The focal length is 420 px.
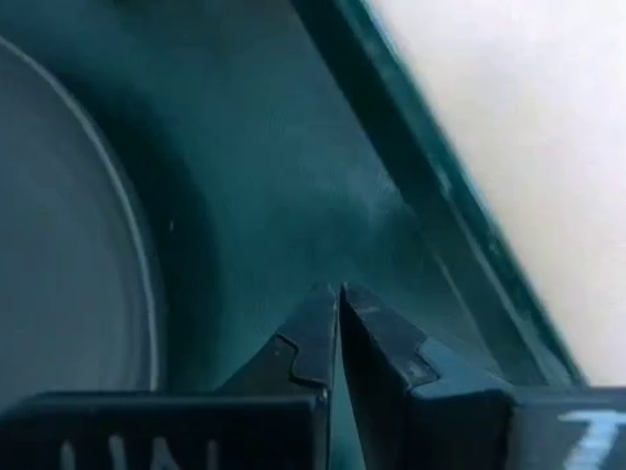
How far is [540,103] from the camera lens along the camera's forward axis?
0.138m

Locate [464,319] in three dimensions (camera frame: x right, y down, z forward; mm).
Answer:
(50, 28, 141)

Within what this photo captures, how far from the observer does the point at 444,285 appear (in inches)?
5.62

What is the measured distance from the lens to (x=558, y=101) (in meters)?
0.137

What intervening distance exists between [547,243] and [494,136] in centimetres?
3.9

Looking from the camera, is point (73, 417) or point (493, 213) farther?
point (493, 213)

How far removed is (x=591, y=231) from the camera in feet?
0.452

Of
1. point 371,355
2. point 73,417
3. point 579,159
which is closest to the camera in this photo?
point 73,417

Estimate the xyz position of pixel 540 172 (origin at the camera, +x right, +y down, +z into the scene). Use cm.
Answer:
(7.4, -2.0, 13.9)

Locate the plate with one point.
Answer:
(137,260)

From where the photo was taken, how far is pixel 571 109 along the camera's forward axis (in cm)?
13.6

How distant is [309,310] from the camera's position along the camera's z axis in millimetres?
86

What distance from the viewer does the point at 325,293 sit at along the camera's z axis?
9.6 centimetres

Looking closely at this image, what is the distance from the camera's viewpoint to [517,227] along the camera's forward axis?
0.143 metres

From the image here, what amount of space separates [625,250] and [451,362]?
0.106 metres

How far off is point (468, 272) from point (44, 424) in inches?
5.18

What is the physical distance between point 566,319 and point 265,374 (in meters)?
0.122

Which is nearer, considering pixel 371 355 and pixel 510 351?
pixel 371 355

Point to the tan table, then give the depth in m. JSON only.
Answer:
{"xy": [567, 157], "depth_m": 0.137}
